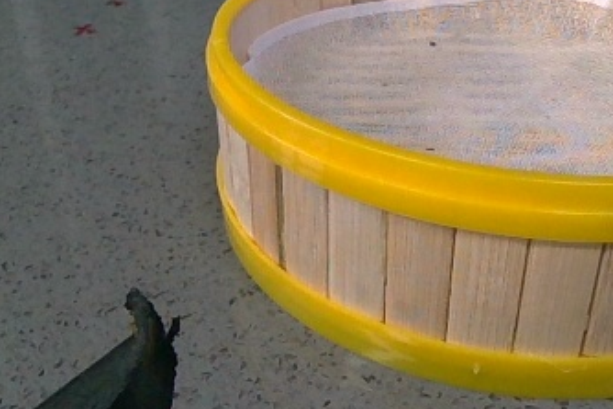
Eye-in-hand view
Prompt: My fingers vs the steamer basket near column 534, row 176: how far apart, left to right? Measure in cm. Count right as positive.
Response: 2.1

